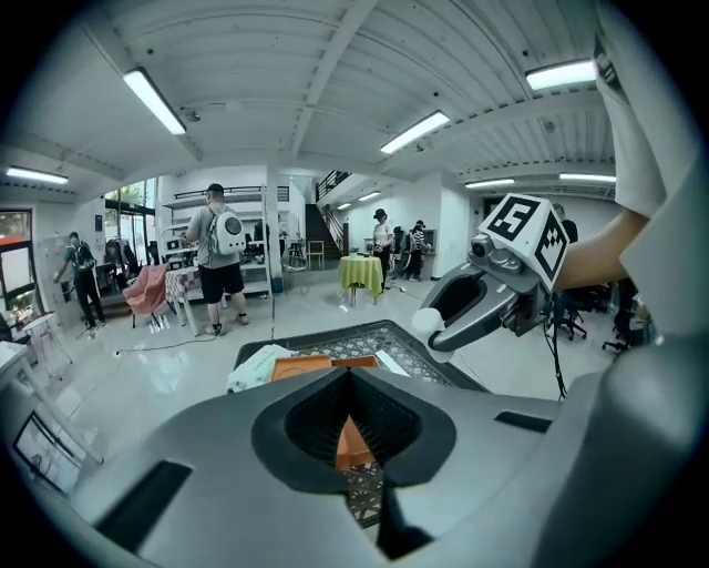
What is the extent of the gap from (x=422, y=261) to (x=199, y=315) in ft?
15.91

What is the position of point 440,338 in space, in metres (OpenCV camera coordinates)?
(0.087, 0.054, 0.150)

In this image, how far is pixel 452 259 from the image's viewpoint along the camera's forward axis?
13.753ft

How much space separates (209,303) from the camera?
4.930ft

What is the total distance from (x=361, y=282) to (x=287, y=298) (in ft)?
4.53

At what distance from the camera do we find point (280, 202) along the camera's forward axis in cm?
681.0

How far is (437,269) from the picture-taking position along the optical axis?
401.0cm

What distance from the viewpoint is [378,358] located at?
52.1cm

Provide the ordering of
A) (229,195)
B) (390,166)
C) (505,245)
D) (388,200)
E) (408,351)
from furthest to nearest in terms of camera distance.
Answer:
(388,200)
(390,166)
(229,195)
(408,351)
(505,245)

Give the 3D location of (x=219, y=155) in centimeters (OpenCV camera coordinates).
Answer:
(-253.8, -247.3, 223.3)

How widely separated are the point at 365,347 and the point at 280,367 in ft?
1.01

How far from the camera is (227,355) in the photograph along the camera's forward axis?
4.405ft

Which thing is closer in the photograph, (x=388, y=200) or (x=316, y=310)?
(x=316, y=310)

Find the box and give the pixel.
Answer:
(352, 445)

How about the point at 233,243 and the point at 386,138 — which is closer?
the point at 233,243

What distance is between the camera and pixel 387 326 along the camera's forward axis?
674 mm

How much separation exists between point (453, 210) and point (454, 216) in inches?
7.16

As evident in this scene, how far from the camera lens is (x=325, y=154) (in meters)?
3.03
